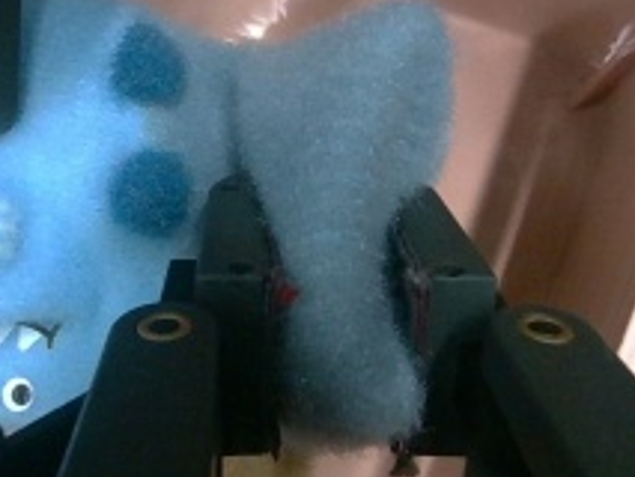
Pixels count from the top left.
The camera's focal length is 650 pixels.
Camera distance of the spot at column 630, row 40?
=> roughly 14.5 cm
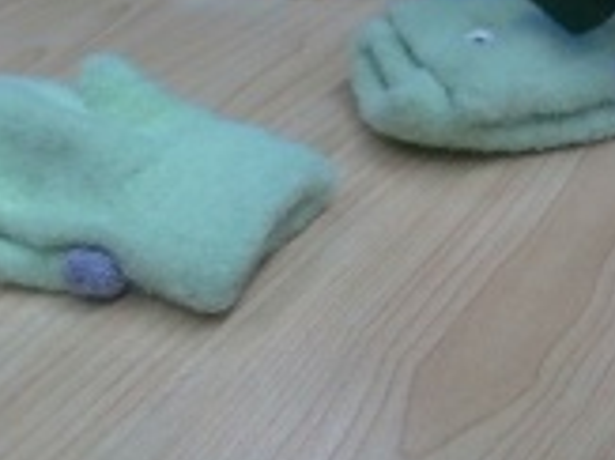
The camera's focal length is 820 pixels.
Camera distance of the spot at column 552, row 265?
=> roughly 20.2 cm
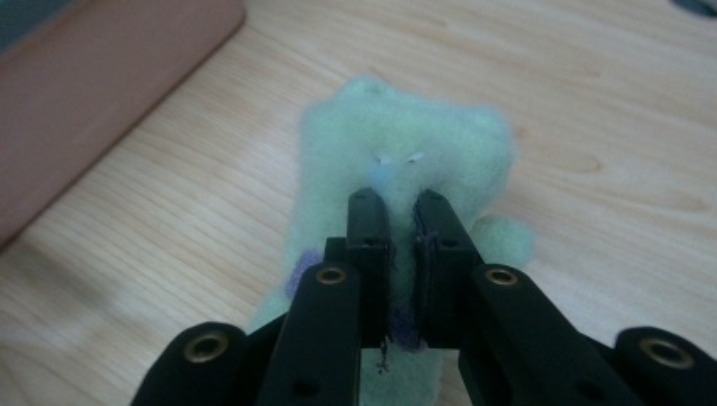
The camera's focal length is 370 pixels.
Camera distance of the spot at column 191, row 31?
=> roughly 21.3 cm
